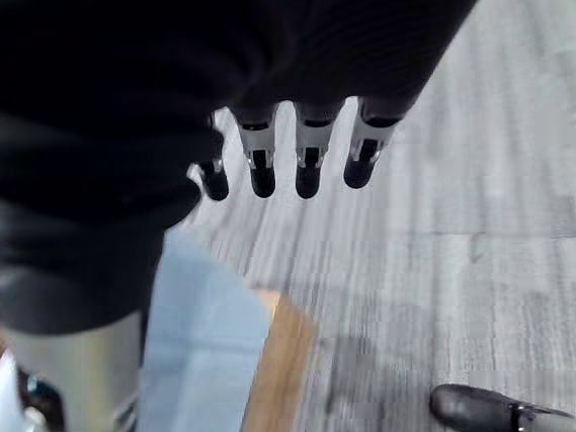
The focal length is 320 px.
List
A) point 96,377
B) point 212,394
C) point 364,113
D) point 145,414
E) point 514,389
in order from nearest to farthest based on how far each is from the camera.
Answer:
point 96,377 < point 364,113 < point 145,414 < point 212,394 < point 514,389

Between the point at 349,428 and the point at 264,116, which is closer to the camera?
the point at 264,116

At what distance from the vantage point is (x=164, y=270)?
9.84 inches

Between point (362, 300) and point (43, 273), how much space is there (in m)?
0.608

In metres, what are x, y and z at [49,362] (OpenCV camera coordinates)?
(-0.061, 0.037, 0.074)

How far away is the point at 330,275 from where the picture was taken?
0.659 meters

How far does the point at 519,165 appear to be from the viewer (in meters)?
0.640

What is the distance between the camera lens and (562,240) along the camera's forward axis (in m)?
0.557

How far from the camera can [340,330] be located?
1.973ft

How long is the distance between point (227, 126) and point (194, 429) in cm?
84.9

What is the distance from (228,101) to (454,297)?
60.6cm

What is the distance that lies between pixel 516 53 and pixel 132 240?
940 mm

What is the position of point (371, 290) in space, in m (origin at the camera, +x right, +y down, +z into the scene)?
(0.159, 0.145, 0.620)

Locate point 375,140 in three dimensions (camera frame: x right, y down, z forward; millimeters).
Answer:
(38, -33, 147)

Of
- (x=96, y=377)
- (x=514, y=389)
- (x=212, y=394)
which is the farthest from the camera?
(x=514, y=389)

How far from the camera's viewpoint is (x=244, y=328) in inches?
14.72

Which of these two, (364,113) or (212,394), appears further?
(212,394)

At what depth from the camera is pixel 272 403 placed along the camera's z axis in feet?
1.501

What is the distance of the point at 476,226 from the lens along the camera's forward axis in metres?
0.614

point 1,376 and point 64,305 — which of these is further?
point 1,376

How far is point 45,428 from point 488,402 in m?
0.556

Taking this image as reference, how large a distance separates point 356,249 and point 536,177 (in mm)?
334

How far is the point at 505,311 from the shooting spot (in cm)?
53.8
